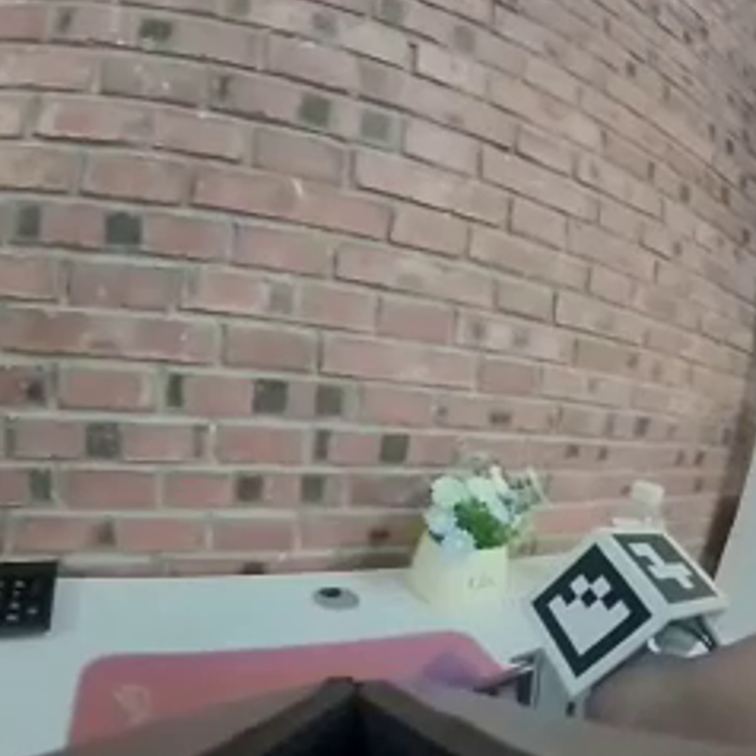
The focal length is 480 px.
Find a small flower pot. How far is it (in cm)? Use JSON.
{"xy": [446, 582], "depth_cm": 56.8}
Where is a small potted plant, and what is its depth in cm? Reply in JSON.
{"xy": [474, 519], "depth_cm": 53.5}
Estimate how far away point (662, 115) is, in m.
0.69
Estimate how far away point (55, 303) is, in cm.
45.6
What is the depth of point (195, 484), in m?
0.56
